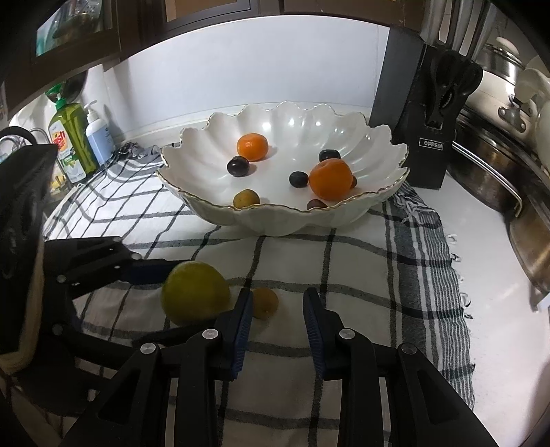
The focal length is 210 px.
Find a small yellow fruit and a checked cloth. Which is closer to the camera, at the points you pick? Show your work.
Small yellow fruit: pixel (266, 301), depth: about 14.2 cm
Checked cloth: pixel (382, 270), depth: about 16.8 cm
Comparison: 14.2 < 16.8
Closer: small yellow fruit
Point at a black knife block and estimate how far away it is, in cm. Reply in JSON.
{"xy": [405, 92], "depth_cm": 17.3}
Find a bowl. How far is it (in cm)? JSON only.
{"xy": [195, 174], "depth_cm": 24.3}
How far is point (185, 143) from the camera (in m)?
0.247
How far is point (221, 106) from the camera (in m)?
0.358
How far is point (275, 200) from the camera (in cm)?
22.6
